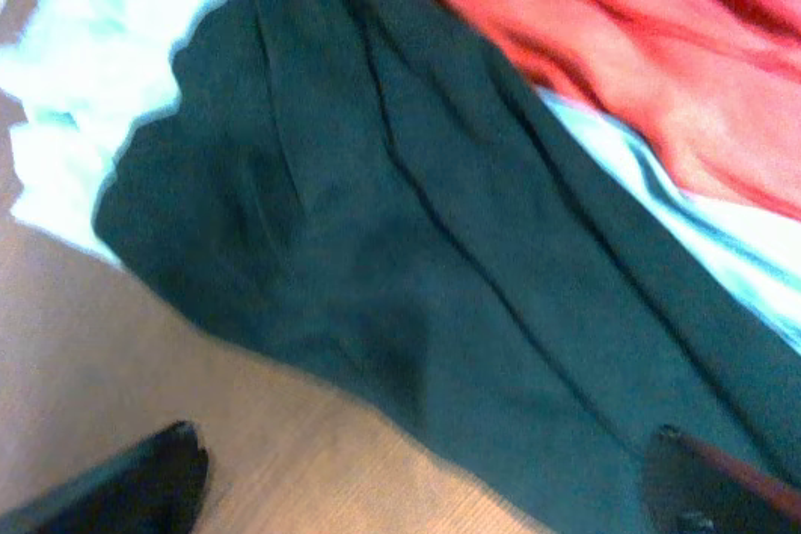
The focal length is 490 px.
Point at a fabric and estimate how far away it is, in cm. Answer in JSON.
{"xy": [756, 85], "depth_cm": 17.8}
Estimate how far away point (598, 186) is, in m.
0.185
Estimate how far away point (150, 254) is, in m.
0.260
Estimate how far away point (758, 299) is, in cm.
17.4
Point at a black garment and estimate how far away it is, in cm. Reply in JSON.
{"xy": [368, 213], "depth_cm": 21.7}
